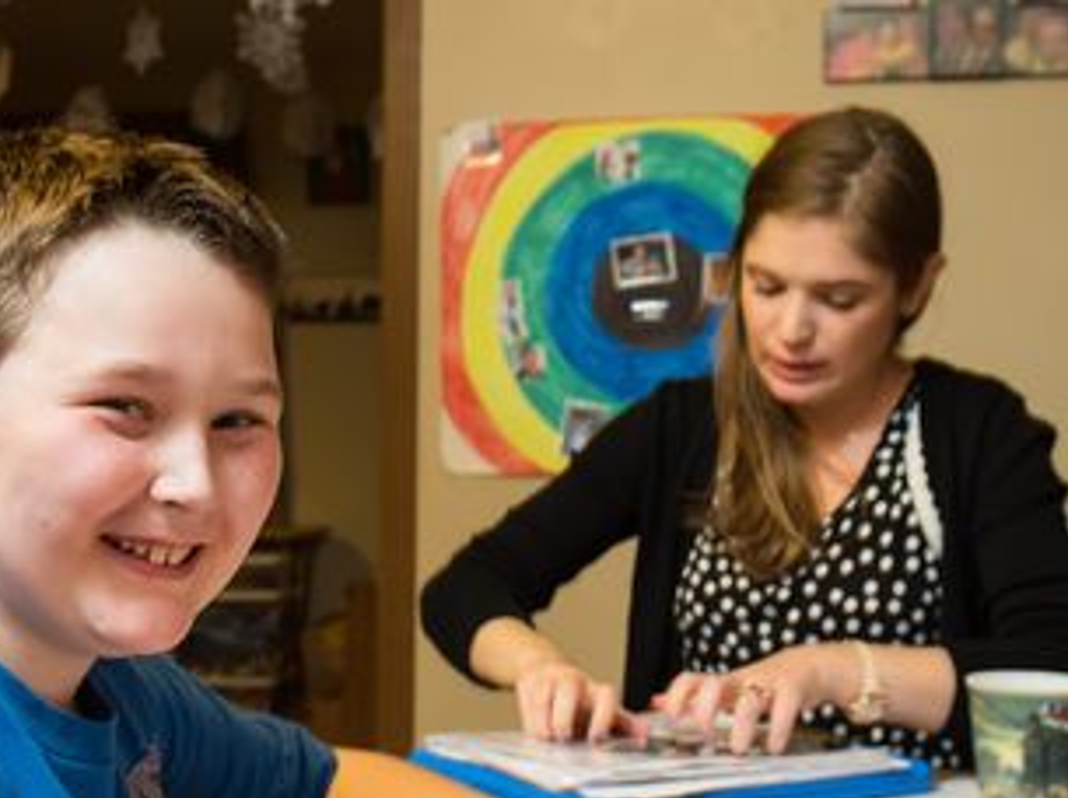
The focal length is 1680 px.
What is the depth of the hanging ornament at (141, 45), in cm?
291.8
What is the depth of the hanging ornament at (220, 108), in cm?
372.8
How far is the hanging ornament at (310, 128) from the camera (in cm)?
381.7
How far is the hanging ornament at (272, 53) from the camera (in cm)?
282.8
